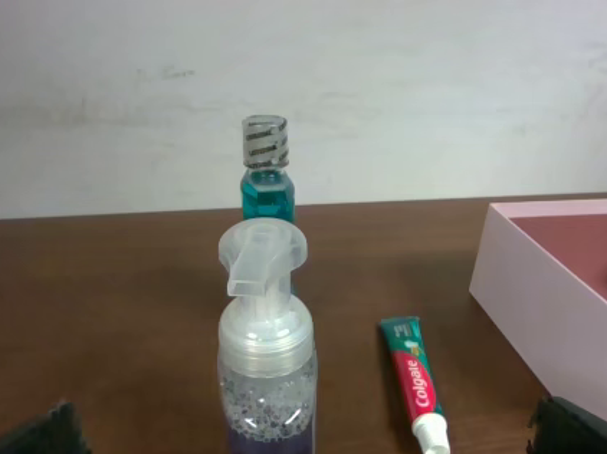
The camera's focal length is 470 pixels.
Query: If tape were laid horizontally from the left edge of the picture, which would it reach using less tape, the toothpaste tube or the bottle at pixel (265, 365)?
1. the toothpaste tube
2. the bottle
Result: 2
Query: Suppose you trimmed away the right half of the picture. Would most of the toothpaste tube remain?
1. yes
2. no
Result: 2
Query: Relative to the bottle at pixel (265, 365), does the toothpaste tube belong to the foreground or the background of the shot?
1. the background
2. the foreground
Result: 1
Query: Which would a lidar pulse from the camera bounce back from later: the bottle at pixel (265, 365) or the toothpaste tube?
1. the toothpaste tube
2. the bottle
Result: 1
